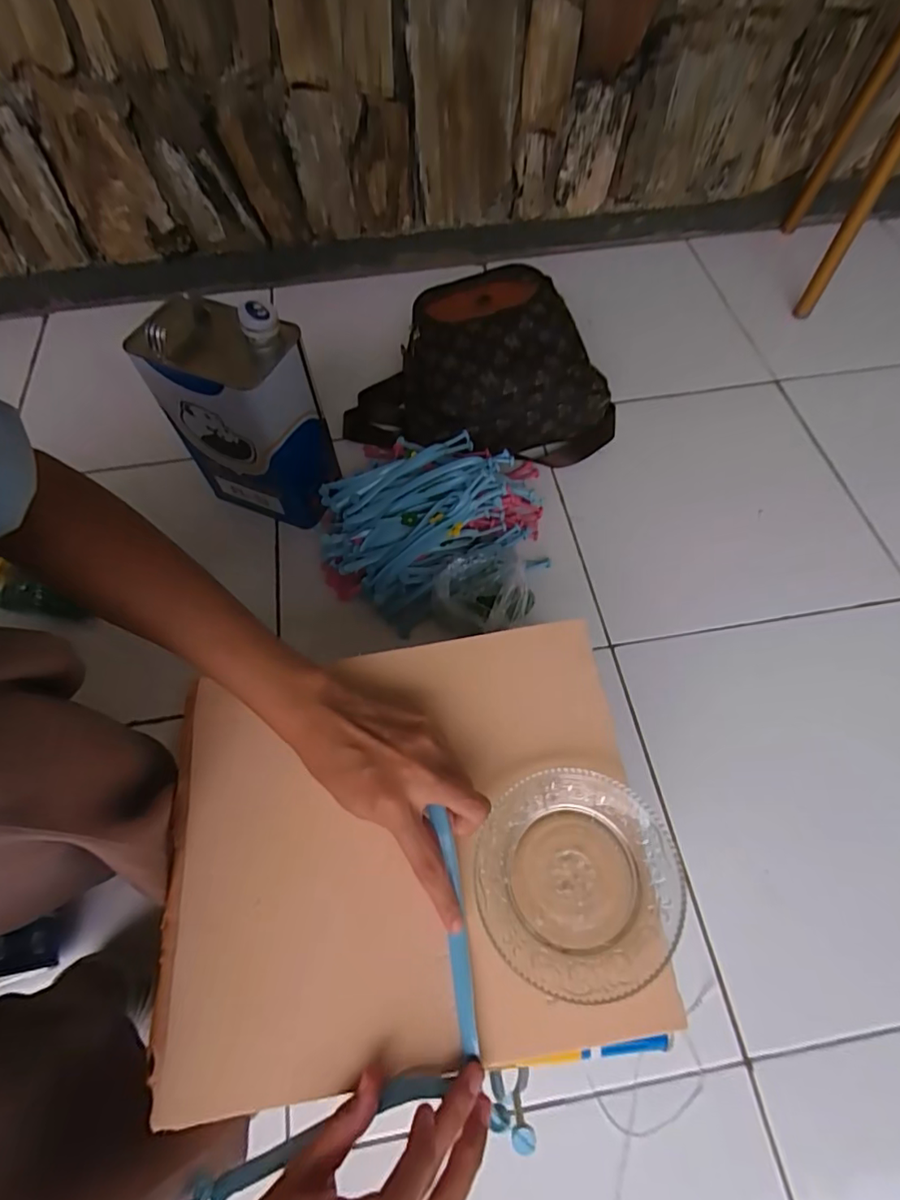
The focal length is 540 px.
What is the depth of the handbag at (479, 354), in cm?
76.0
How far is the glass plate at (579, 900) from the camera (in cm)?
31.1
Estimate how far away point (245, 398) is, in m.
0.608
